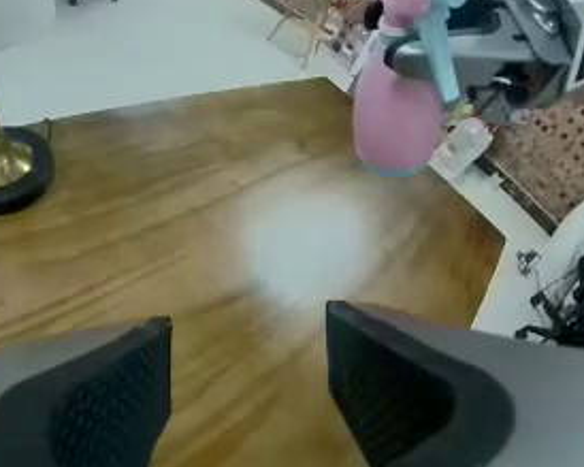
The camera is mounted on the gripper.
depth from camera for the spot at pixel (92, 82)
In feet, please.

4.7

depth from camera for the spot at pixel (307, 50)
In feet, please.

7.8

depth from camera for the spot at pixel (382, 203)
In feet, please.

1.8

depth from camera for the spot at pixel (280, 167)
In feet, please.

1.6

